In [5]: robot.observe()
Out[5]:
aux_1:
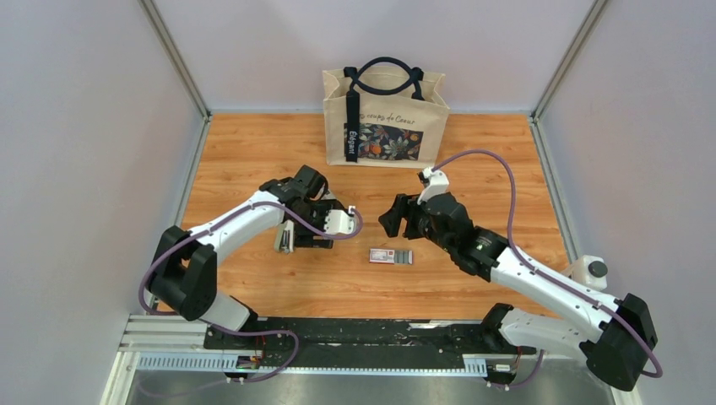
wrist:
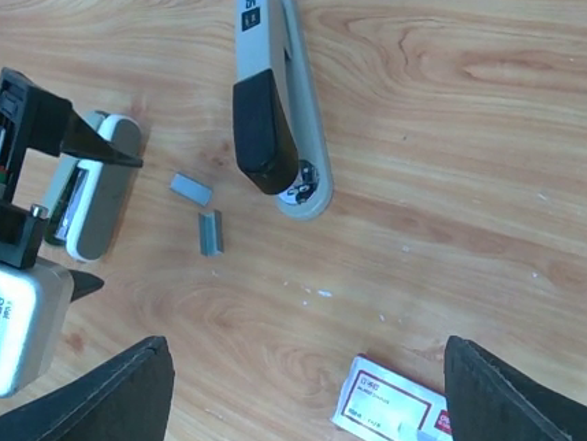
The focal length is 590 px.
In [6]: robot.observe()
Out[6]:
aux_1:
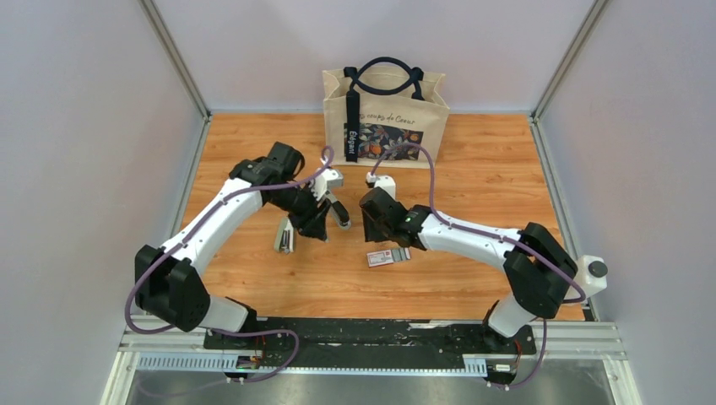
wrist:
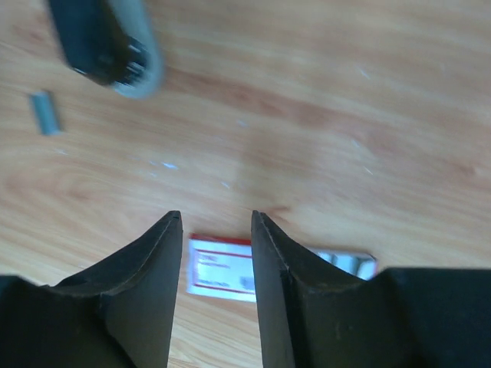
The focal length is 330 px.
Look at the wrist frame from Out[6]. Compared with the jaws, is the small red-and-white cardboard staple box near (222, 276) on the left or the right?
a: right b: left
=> a
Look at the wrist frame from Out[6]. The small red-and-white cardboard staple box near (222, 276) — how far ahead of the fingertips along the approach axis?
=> 0.3 inches
